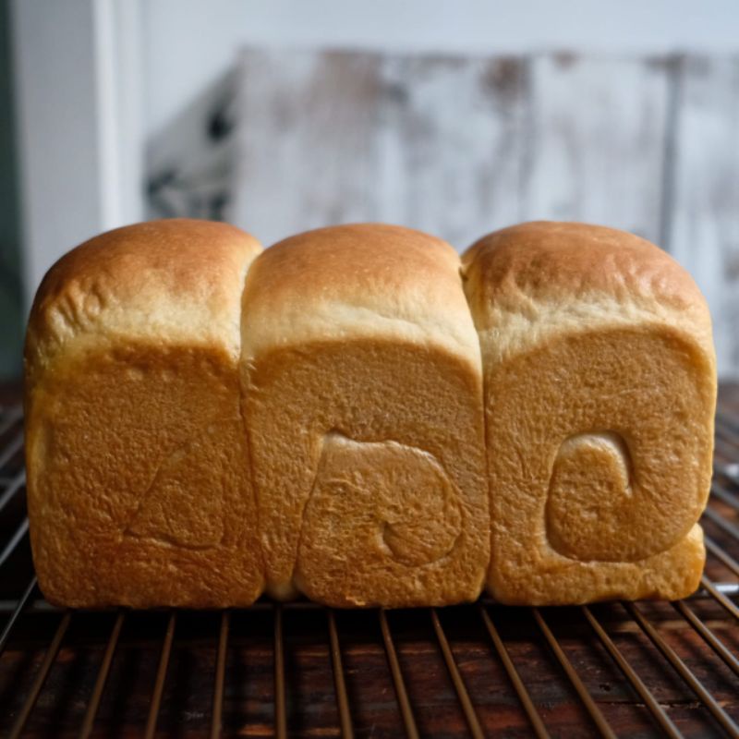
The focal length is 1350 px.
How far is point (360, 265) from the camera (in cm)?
41.9
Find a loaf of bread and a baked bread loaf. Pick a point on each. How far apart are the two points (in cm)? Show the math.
Loaf of bread: at (367, 418), depth ≈ 41.1 cm
Baked bread loaf: at (141, 422), depth ≈ 41.0 cm
Gap in the image plane ≈ 6.8 cm
Depth gap = 41.1 − 41.0 = 0.1 cm
Total distance = √(gap in the image plane² + depth gap²) = √(6.8² + 0.1²) = 6.8 cm
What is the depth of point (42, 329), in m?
0.407
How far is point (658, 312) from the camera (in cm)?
40.9
